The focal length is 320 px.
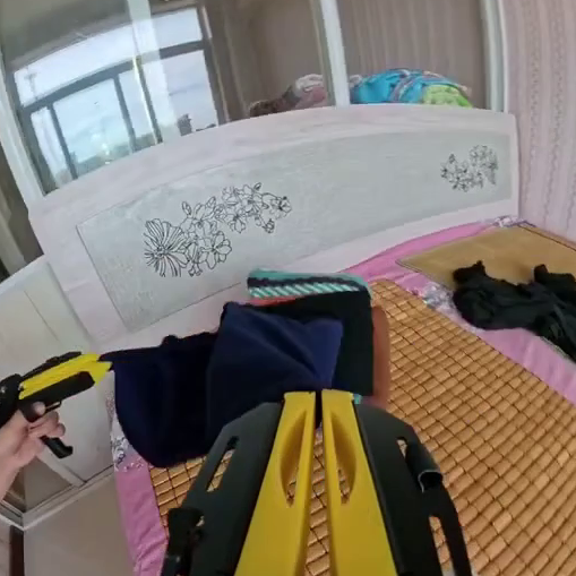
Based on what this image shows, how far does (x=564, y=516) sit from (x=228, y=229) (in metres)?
0.98

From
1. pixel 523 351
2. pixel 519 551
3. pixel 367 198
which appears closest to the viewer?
pixel 519 551

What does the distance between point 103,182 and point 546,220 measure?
1678 millimetres

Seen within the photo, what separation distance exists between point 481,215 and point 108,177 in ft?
4.46

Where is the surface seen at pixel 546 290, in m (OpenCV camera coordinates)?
(0.715, -0.048, 0.732)

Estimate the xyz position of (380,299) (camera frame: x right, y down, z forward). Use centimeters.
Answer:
(24.2, 2.3, 82.5)

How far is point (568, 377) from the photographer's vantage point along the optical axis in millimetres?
485

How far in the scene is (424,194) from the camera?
1108 millimetres

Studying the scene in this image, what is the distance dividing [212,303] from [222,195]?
0.31m

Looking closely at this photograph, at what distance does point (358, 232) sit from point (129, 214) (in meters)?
0.69

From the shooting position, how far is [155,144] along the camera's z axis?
81.5 cm

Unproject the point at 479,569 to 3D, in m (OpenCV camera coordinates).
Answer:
(0.252, 0.341, 0.248)

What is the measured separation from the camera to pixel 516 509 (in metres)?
0.30

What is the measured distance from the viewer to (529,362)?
1.782 feet

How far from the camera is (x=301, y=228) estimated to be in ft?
3.23

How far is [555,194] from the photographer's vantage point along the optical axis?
3.696 ft

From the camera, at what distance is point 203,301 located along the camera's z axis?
942 millimetres

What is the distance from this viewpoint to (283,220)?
95.9 cm

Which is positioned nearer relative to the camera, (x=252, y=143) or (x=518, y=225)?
(x=252, y=143)

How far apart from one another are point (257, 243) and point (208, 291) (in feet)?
0.65

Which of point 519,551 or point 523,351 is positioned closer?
point 519,551

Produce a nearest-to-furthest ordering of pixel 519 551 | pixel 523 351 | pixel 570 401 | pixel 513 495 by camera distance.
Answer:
1. pixel 519 551
2. pixel 513 495
3. pixel 570 401
4. pixel 523 351

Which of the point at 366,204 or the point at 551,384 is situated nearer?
the point at 551,384
